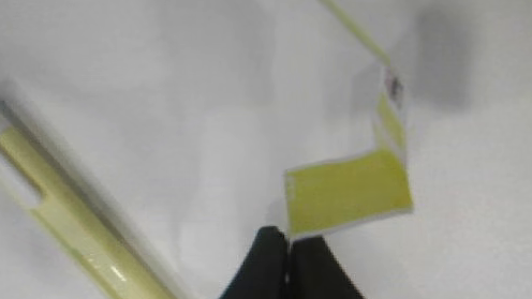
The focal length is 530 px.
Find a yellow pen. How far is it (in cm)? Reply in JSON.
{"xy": [38, 187], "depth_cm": 17.1}
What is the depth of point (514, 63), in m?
0.153
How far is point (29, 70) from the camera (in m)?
0.172
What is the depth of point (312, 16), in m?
0.157
